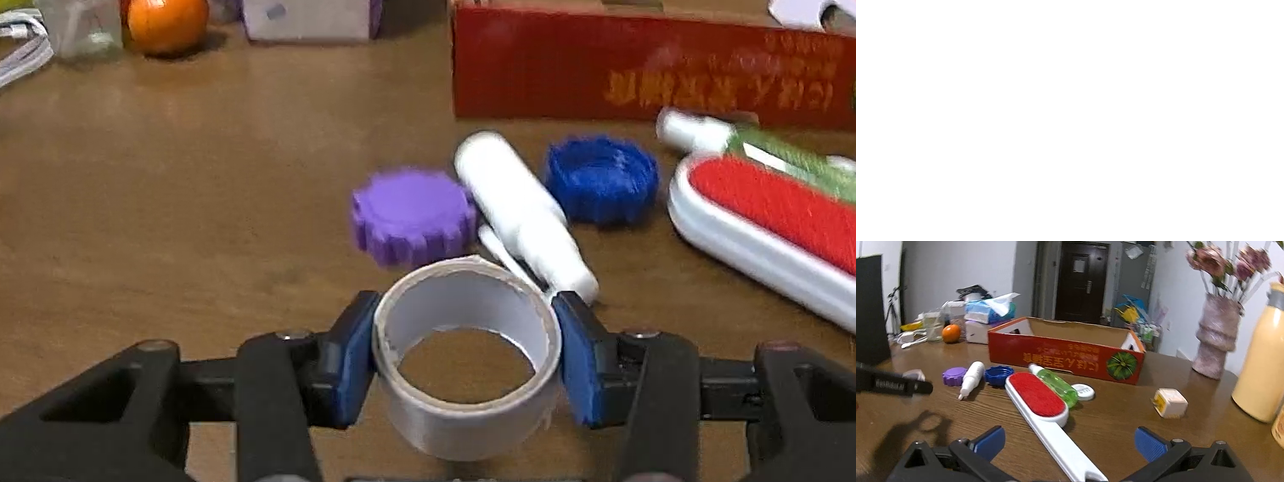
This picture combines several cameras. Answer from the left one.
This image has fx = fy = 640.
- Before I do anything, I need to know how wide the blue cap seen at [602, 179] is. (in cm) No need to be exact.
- 5cm
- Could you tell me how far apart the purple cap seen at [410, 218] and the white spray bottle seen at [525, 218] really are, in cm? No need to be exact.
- 5cm
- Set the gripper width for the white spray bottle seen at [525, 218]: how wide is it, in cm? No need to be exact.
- 3cm
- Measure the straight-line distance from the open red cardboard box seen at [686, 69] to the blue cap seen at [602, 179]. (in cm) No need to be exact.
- 10cm
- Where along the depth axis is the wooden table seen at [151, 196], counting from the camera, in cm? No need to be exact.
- 30cm
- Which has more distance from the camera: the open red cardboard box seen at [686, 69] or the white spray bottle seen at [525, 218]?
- The open red cardboard box
